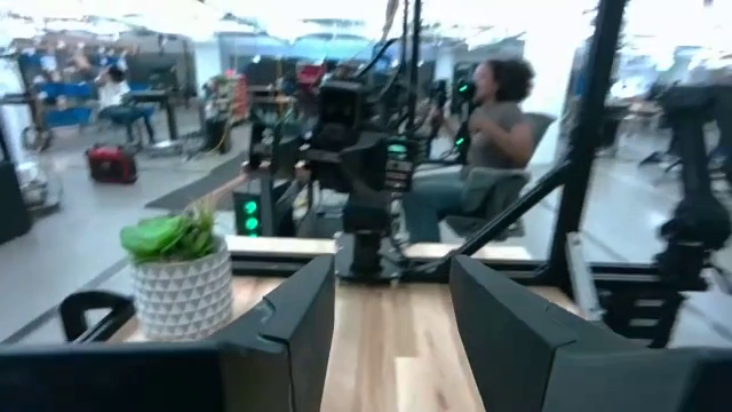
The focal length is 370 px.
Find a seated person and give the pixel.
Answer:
(486, 126)

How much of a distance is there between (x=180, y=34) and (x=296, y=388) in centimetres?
573.2

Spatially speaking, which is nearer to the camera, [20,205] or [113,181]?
[20,205]

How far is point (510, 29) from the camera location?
4.479 m

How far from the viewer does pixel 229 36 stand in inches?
188.14

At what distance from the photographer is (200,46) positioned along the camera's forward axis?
15.734 ft

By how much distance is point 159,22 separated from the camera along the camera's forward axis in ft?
15.350

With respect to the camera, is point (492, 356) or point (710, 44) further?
point (710, 44)

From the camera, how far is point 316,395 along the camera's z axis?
8.4cm

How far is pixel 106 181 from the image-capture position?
13.041ft

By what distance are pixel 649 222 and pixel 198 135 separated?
17.129ft

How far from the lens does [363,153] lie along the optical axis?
0.396m

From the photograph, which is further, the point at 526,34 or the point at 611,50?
the point at 526,34

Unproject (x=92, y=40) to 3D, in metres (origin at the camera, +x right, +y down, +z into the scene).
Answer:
(-3.474, -2.114, 4.600)

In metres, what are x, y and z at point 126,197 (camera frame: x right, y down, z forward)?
(-2.432, -0.116, 3.689)

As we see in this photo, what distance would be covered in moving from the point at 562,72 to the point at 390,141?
4995mm

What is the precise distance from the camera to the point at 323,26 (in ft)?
15.514

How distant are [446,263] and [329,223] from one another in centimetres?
178.4
